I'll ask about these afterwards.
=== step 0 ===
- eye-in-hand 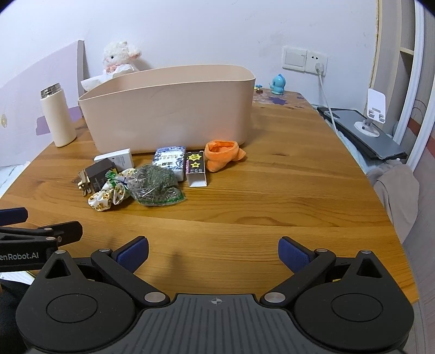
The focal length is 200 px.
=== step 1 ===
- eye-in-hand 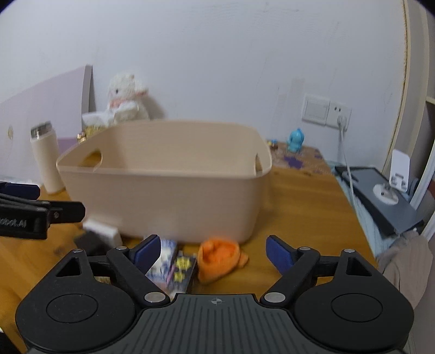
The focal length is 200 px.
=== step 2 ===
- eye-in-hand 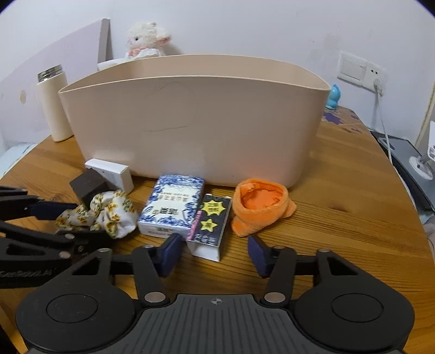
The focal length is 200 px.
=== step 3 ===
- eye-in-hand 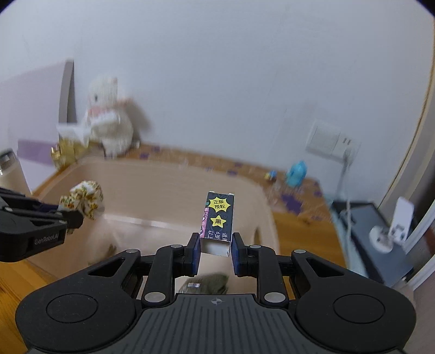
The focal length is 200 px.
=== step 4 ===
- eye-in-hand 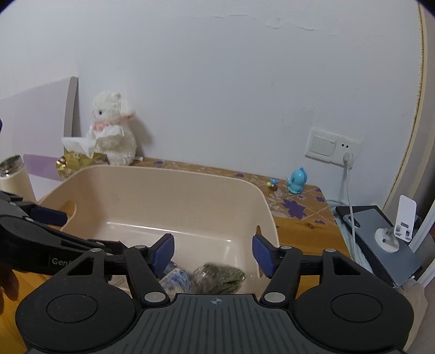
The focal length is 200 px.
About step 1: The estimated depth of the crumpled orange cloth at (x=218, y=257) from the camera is 9.0 inches.
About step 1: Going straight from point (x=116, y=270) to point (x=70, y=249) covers 9.9 inches.
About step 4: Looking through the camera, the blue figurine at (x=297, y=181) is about 20.0 inches away.
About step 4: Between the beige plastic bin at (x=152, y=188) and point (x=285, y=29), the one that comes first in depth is the beige plastic bin at (x=152, y=188).
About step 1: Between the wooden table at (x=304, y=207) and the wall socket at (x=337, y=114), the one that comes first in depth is the wooden table.
